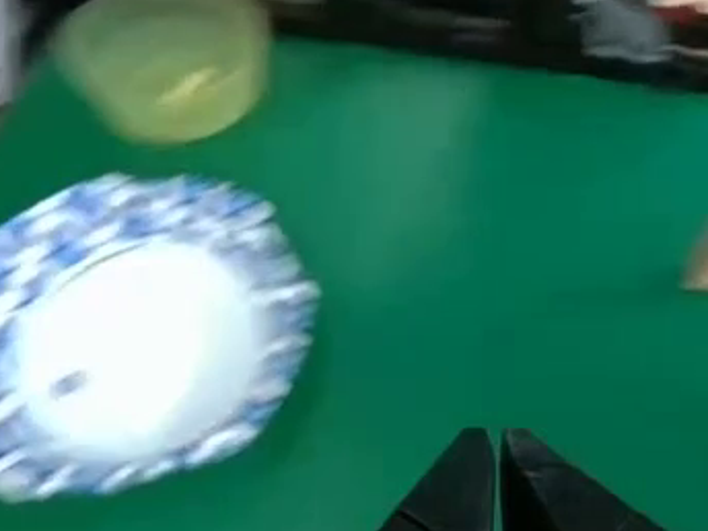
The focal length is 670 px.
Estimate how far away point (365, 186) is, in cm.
42.1
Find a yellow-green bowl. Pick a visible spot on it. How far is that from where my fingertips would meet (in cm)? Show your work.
Where the fingertips would meet: at (513, 470), depth ~ 10.9 cm
Yellow-green bowl: at (163, 46), depth ~ 43.6 cm
Forward = object depth - fingertip depth = 43.6 - 10.9 = 32.7 cm
Right of the fingertips ~ -19.7 cm
Down from the fingertips ~ -22.1 cm
Distance = sqrt(forward**2 + right**2 + down**2) = sqrt(32.7**2 + (-19.7)**2 + (-22.1)**2) = 44.1 cm
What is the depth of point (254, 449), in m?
0.34
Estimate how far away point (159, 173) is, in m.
0.41
